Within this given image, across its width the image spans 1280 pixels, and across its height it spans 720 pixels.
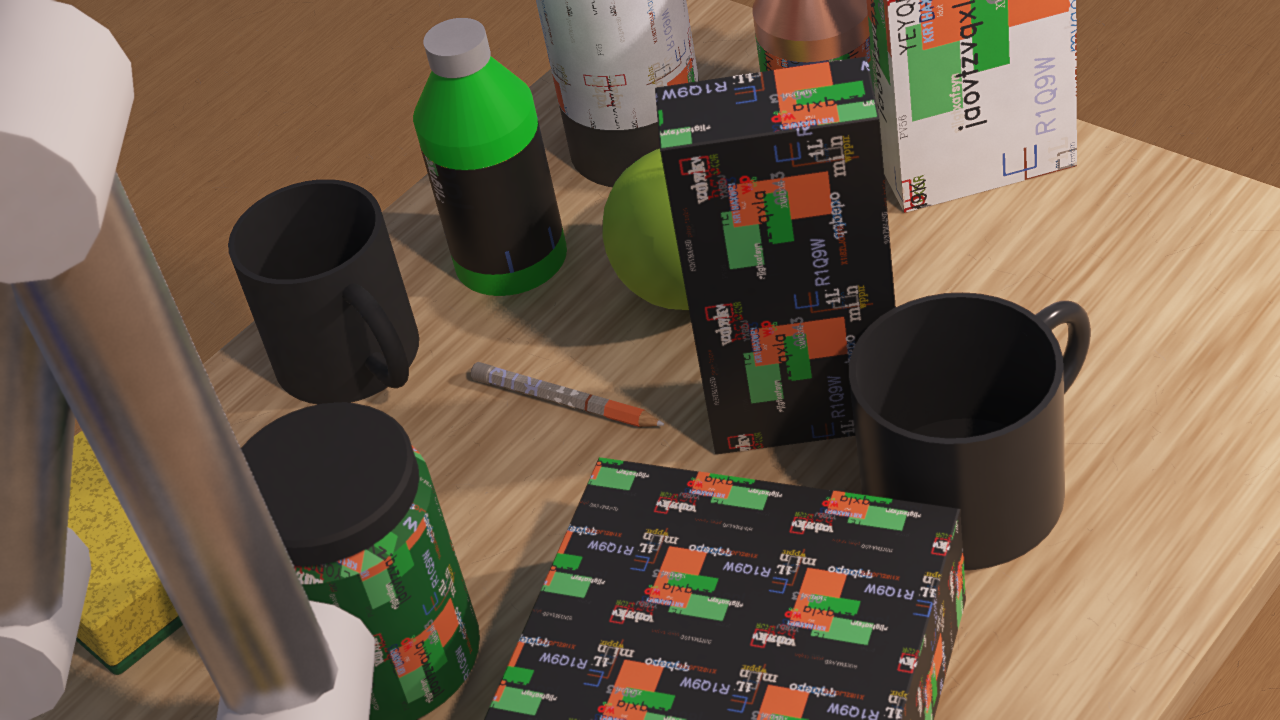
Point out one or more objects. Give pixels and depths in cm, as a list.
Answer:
- bottle [487, 165]: 102.7 cm
- mug [335, 308]: 100.5 cm

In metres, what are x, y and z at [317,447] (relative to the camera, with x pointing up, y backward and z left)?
(-0.035, -0.852, 0.130)

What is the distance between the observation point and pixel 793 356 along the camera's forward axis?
0.943m

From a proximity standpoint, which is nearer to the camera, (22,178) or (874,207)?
(22,178)

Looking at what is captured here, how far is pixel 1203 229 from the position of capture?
41.14 inches

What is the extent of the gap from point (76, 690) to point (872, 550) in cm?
36.2

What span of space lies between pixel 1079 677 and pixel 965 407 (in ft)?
0.494

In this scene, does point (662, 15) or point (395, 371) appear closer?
point (395, 371)

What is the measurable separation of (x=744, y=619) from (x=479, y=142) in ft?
0.978

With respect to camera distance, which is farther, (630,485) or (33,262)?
(630,485)

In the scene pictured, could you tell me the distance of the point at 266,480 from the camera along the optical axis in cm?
84.3

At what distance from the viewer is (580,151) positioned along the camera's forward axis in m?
1.131

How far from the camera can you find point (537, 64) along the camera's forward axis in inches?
106.59

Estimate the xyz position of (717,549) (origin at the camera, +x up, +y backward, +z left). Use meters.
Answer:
(-0.077, -0.865, -0.032)

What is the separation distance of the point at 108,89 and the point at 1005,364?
473 mm

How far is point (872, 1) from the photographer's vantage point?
102.5cm

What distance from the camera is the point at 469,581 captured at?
0.954 meters

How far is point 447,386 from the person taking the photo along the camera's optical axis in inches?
41.15
